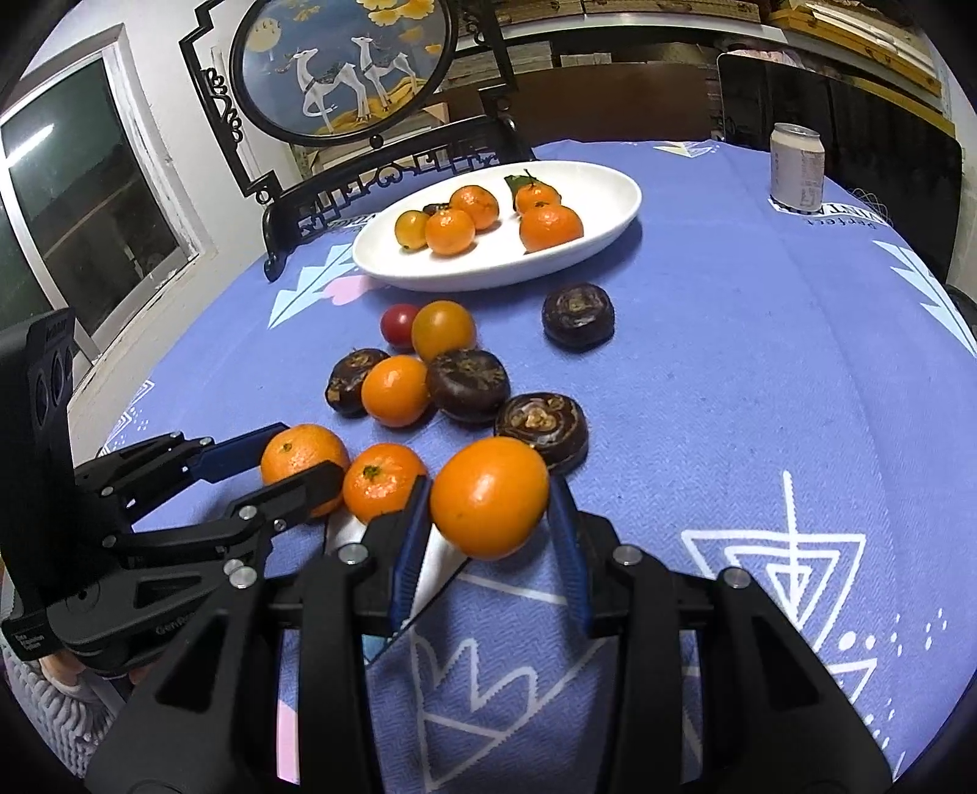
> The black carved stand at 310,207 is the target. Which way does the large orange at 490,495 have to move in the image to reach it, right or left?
Left
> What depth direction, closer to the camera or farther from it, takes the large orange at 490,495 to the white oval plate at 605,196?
Farther
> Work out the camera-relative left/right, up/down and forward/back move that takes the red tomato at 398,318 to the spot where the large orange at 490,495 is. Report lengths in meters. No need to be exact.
Right 0.06m, down 0.07m, back 0.12m
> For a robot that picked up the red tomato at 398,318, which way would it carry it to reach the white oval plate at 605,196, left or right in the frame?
Right
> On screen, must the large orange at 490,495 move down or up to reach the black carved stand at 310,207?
Up
